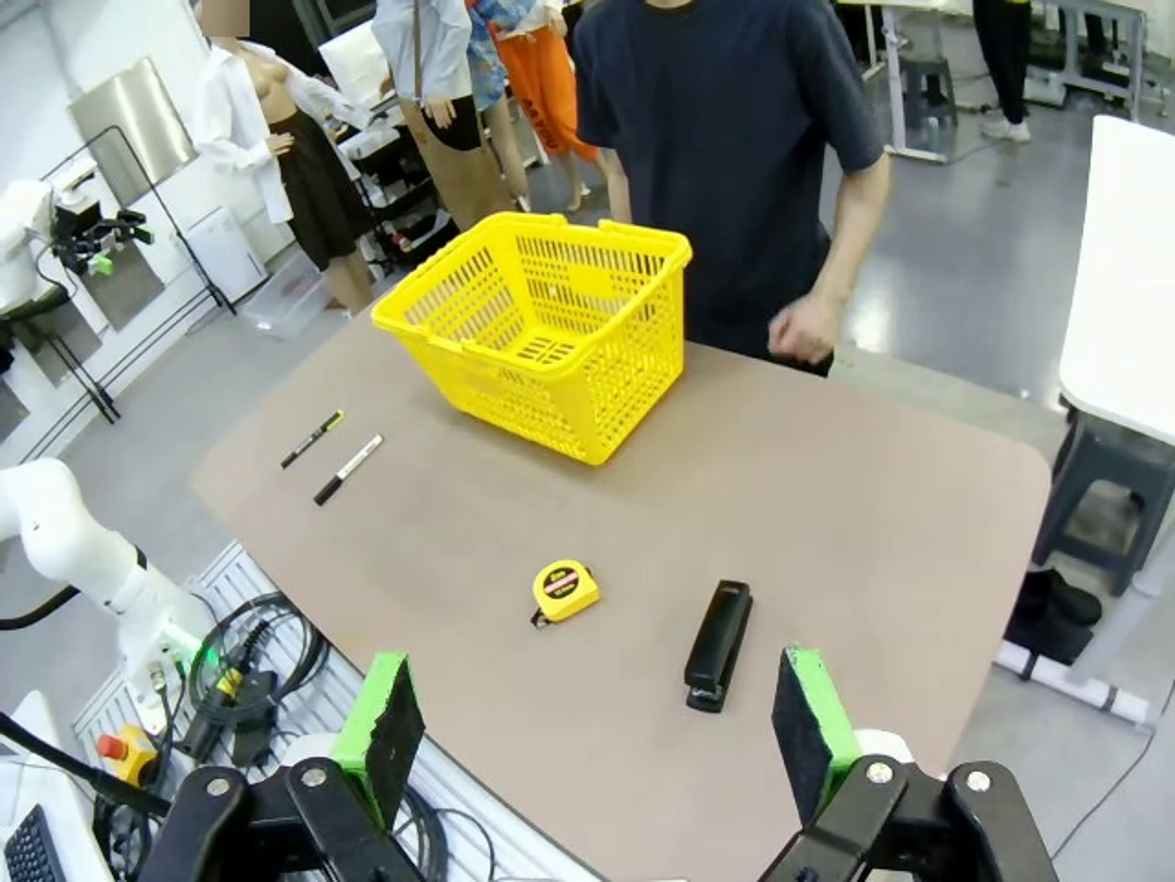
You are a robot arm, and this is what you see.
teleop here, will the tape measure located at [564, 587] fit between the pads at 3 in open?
Yes
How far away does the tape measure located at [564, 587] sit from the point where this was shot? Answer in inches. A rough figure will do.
About 26 in
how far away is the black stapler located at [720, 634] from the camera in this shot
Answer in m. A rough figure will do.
About 0.56 m
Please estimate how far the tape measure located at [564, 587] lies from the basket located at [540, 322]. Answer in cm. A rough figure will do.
About 47 cm
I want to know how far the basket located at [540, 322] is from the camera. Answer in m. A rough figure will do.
About 0.99 m
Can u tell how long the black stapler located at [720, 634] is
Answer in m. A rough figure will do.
About 0.12 m
